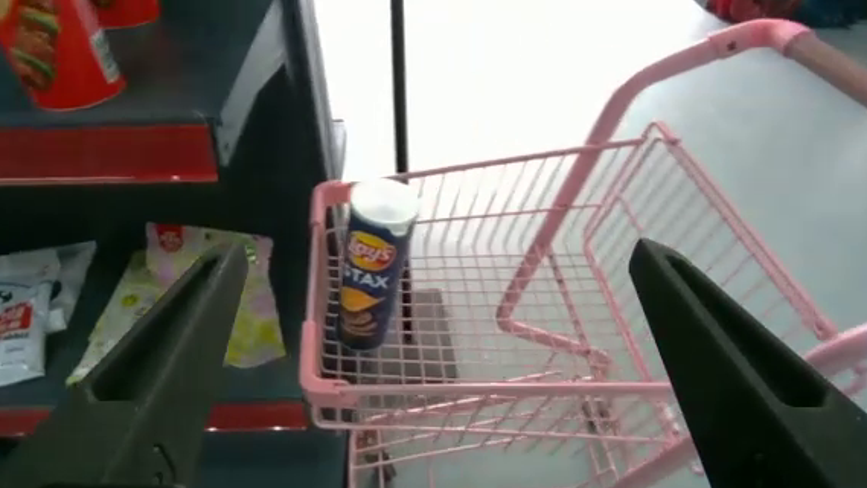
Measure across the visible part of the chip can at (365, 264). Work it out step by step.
True size ≈ 5.9 cm
Endpoints: (344, 262), (401, 268)
Apparent size = √((401 - 344)² + (268 - 262)²) = 57 px
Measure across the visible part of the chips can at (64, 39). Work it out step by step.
True size ≈ 6.6 cm
Endpoints: (11, 63), (98, 24)
Apparent size = √((98 - 11)² + (63 - 24)²) = 95 px
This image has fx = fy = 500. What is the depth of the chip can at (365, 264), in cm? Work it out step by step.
Depth = focal length × true size / apparent size = 500 × 5.9 / 57 = 51.8 cm
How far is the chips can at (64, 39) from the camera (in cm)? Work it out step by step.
Depth = focal length × true size / apparent size = 500 × 6.6 / 95 = 34.7 cm
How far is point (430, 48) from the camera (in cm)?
278.1
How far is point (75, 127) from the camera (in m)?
0.365
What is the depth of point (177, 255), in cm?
62.8
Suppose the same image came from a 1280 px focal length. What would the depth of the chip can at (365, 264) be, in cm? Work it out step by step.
Depth = focal length × true size / apparent size = 1280 × 5.9 / 57 = 132.5 cm
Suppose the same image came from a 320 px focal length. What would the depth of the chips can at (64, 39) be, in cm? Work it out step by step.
Depth = focal length × true size / apparent size = 320 × 6.6 / 95 = 22.2 cm
